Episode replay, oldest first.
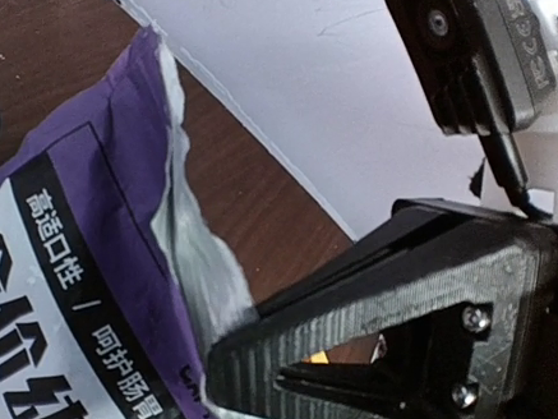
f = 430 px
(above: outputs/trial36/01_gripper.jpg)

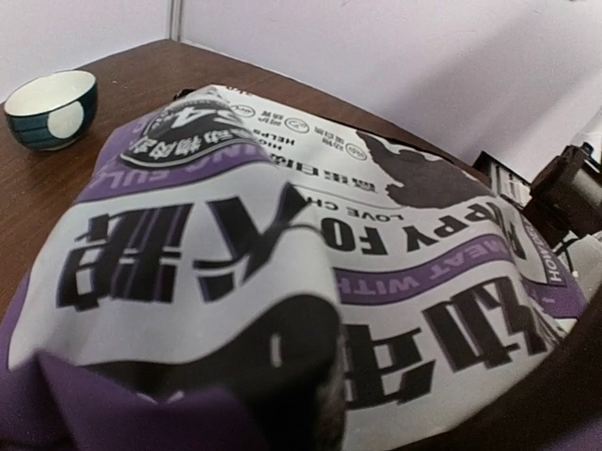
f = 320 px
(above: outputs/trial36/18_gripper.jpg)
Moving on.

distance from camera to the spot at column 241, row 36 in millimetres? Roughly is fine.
554 millimeters.
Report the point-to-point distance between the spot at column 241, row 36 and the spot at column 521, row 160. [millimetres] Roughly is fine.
591 millimeters.
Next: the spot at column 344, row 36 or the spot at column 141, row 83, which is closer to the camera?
The spot at column 141, row 83.
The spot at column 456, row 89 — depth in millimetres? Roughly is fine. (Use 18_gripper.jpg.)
448 millimeters.
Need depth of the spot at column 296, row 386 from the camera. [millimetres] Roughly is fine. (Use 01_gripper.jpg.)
97 millimeters.
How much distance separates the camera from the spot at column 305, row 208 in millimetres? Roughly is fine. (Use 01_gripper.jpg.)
584 millimeters.
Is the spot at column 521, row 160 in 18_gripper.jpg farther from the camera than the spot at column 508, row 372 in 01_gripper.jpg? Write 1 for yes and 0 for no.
1
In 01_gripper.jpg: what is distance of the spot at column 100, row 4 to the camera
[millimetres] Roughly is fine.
533 millimeters.
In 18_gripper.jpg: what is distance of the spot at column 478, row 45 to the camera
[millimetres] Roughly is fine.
386 millimeters.
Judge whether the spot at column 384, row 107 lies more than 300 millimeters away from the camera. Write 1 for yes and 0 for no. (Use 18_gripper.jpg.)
1
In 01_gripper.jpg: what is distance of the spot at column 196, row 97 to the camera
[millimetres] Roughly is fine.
555 millimeters.
